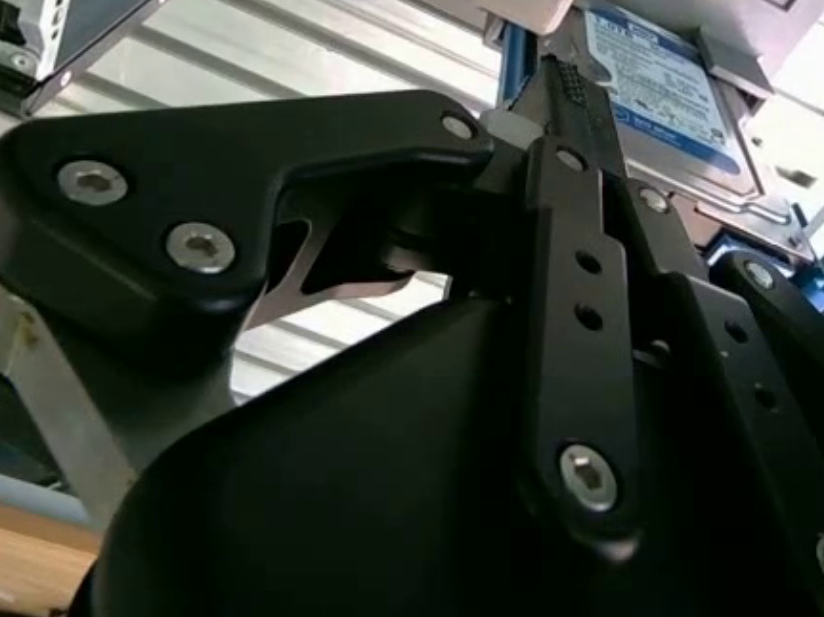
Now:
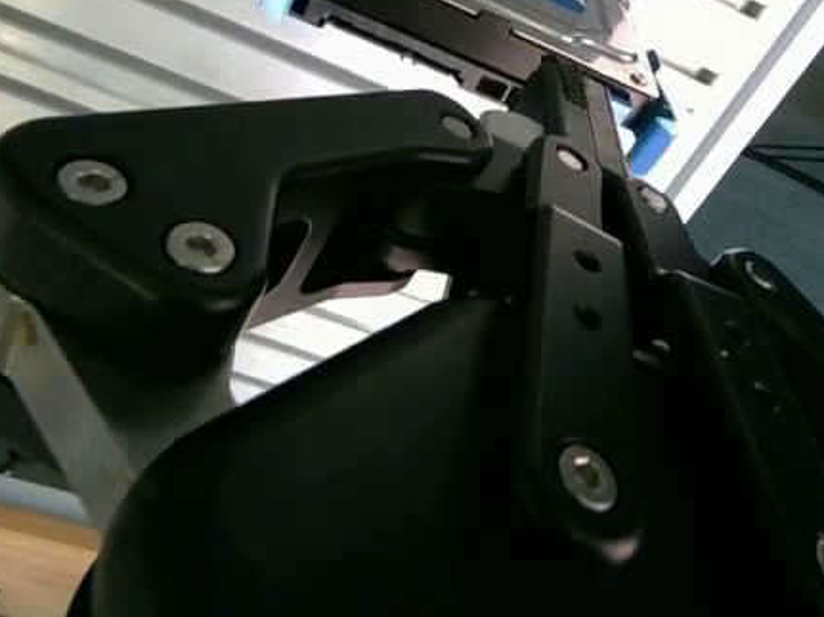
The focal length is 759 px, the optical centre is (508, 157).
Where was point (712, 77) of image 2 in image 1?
[809, 180]
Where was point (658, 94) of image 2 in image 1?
[812, 256]
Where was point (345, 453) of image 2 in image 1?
on the gripper
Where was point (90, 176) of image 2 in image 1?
on the gripper
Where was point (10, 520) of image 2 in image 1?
[91, 543]
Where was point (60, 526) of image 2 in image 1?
hidden
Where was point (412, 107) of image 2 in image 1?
on the gripper
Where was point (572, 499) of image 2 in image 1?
on the gripper
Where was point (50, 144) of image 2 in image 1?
on the gripper
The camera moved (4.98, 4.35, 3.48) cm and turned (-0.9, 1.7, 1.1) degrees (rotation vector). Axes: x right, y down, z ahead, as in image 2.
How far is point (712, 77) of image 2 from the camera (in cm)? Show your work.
Same point in image 1: (809, 180)
Lens distortion: small
Without the rotation = (809, 180) rotated by (0.9, -1.7, -1.1) degrees = (783, 162)
Shift in y = 162 - 77 = 85 px
Pixels from centre = 162 - 157 = 5 px
Depth = (focal length * move down - pixels from centre * move ahead) / shift = (759 * 4.35 - 5 * 3.48) / 85 = (3301.65 - 17.4) / 85 = 3284.25 / 85 = 38.6 cm
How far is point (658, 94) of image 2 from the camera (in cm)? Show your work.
Same point in image 1: (812, 256)
Lens distortion: small
Without the rotation = (812, 256) rotated by (0.9, -1.7, -1.1) degrees = (787, 237)
Shift in y = 237 - 94 = 143 px
Pixels from centre = 237 - 157 = 80 px
Depth = (focal length * move down - pixels from centre * move ahead) / shift = (759 * 4.35 - 80 * 3.48) / 143 = (3301.65 - 278.4) / 143 = 3023.25 / 143 = 21.1 cm
